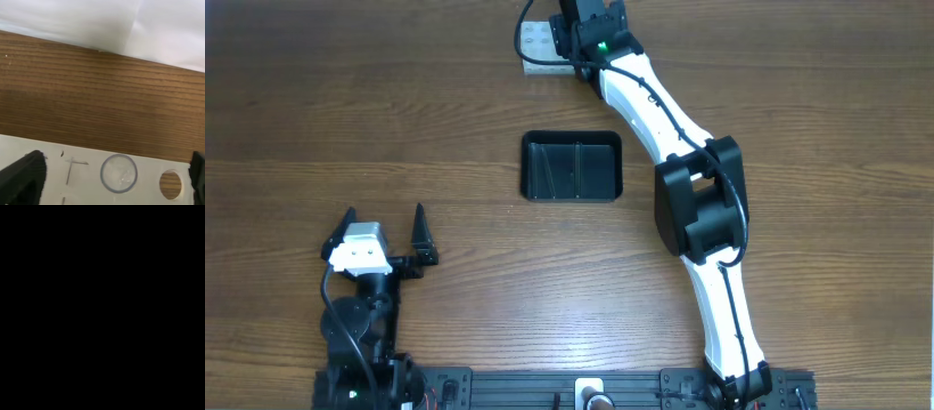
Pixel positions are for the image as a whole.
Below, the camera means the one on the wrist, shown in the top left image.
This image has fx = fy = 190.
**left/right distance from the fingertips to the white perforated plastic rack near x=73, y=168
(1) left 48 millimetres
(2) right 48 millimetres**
(1)

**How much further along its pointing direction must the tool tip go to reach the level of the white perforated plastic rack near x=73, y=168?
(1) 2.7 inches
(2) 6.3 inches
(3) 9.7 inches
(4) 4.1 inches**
(1)

